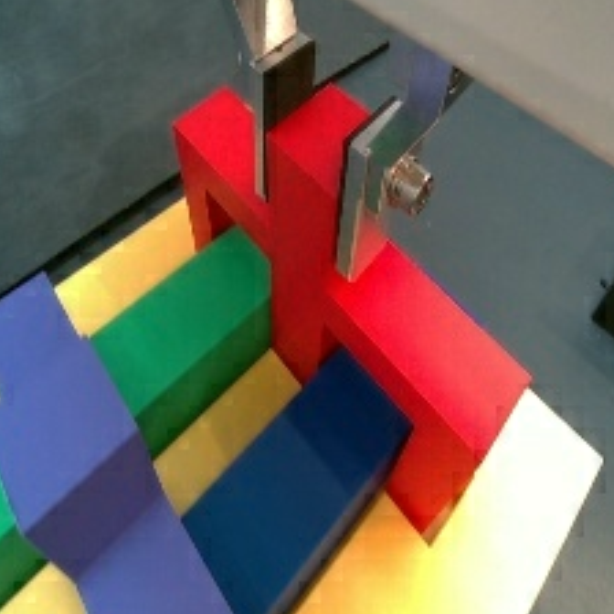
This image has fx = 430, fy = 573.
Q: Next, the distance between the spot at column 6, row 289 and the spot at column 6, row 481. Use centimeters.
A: Approximately 22.4 cm
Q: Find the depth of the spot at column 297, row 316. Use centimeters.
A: Approximately 17.3 cm
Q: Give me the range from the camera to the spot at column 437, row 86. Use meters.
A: Approximately 0.098 m
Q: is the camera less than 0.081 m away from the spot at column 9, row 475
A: No
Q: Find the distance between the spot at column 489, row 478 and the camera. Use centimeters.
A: Approximately 18.5 cm
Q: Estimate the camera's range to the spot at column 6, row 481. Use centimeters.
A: Approximately 10.1 cm
